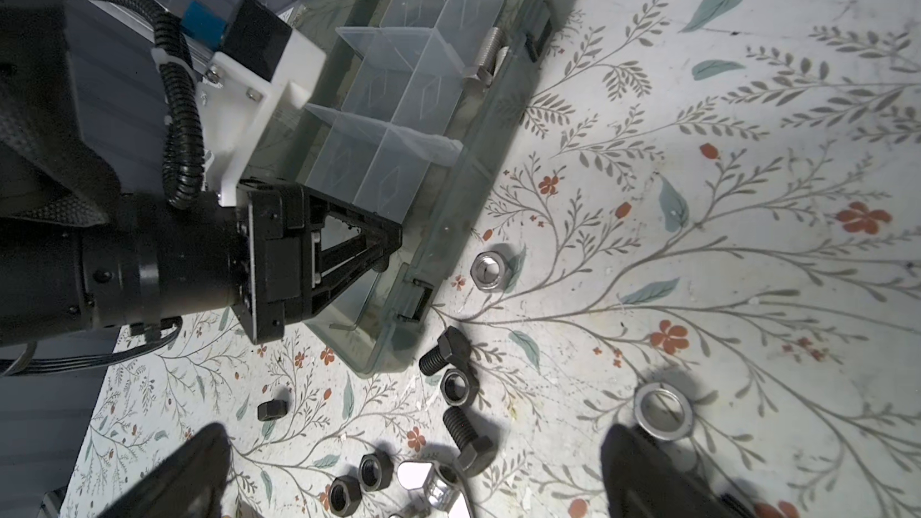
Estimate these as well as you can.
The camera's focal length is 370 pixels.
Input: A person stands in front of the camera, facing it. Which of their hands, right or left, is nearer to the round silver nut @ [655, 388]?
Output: left
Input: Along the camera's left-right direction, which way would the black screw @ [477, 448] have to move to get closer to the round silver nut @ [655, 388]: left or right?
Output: right
